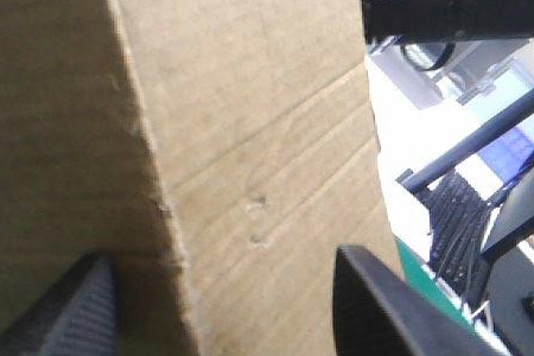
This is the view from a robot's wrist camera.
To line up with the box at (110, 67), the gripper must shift left.
